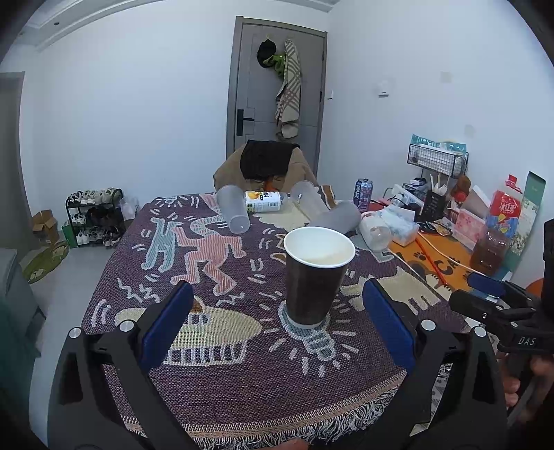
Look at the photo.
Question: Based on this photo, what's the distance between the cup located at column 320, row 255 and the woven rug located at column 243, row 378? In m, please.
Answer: It's about 0.192 meters.

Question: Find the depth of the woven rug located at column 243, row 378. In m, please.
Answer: Looks like 0.207 meters.

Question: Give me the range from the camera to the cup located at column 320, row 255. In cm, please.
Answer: It's roughly 27.9 centimeters from the lens.

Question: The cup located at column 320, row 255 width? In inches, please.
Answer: Something like 2.7 inches.

